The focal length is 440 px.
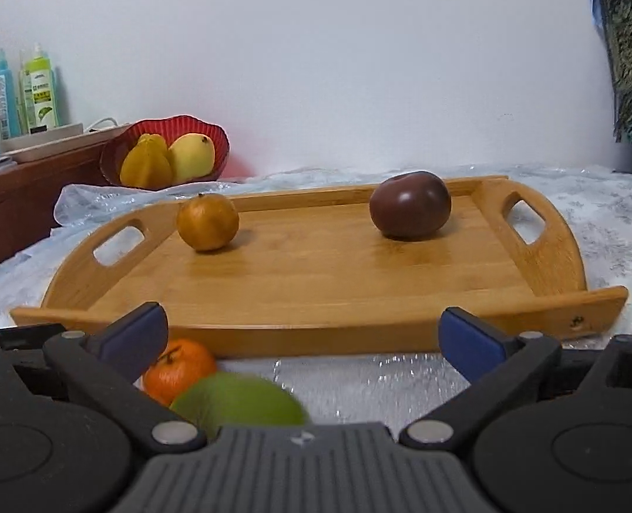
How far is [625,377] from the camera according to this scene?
0.244 ft

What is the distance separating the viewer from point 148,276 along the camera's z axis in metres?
0.333

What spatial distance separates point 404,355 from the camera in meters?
0.218

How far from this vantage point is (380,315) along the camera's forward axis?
215 millimetres

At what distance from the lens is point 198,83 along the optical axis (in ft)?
2.512

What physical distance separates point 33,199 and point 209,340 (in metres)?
0.481

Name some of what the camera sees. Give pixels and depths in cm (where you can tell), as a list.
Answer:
- wooden tray [310,286]: 29.5 cm
- red bowl [216,136]
- green fruit [239,400]: 15.1 cm
- dark purple fruit [410,205]: 32.3 cm
- dull orange fruit [207,221]: 34.6 cm

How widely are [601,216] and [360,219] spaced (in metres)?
0.235

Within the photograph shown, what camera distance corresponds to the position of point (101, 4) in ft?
2.399

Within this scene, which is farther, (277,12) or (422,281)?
(277,12)

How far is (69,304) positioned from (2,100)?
0.622 m

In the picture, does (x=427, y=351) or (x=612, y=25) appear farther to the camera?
(x=612, y=25)

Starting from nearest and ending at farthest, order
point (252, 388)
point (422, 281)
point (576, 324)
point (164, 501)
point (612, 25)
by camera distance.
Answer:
1. point (164, 501)
2. point (252, 388)
3. point (576, 324)
4. point (422, 281)
5. point (612, 25)

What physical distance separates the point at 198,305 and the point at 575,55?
73.8cm

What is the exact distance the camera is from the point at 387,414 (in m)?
0.192

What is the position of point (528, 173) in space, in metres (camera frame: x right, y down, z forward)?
(0.296, -0.108, 0.551)

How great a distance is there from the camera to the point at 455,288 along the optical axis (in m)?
0.263

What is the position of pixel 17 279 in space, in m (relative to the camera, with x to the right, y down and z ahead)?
(-0.311, 0.033, 0.382)
